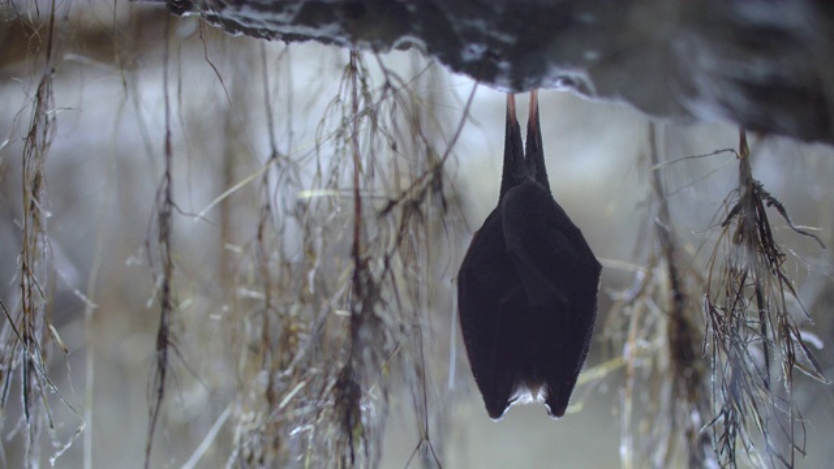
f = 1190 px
Prompt: I need the length of the hanging bat.
1: 0.153 m
2: 0.032 m
3: 0.015 m
4: 0.070 m
Response: 4

Prompt: will need to grip the hanging bat, how wide is it
1: 0.318 m
2: 0.032 m
3: 0.069 m
4: 0.148 m
Response: 2

Prompt: Quick one: depth of the hanging bat?
1: 0.171 m
2: 0.426 m
3: 0.673 m
4: 0.270 m
Response: 4

